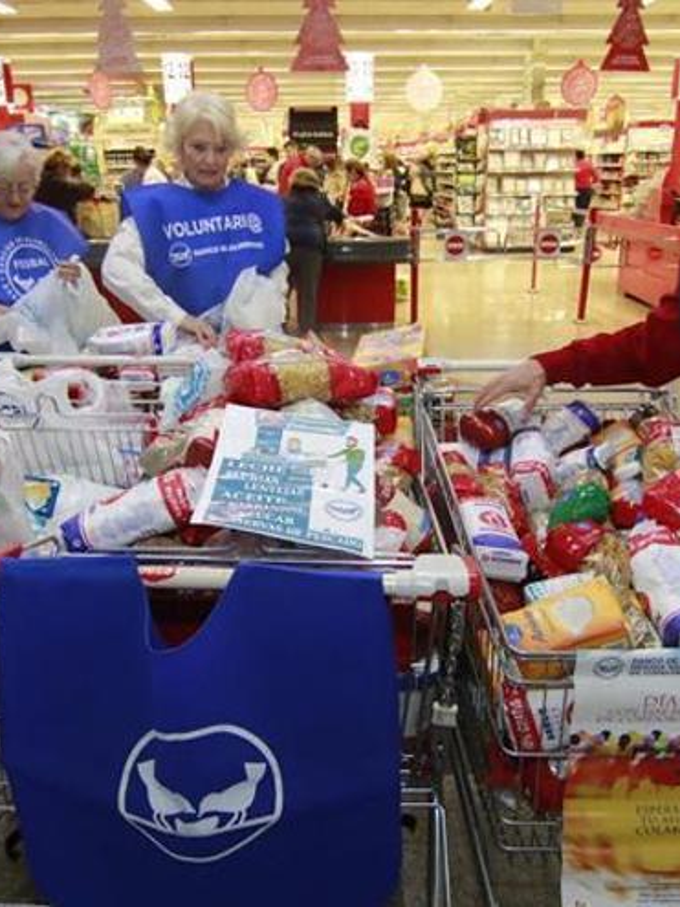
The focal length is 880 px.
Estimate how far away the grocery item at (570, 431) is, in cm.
186.9
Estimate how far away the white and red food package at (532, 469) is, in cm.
167.9
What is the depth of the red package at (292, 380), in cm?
161.1
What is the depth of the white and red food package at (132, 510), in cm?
127.1
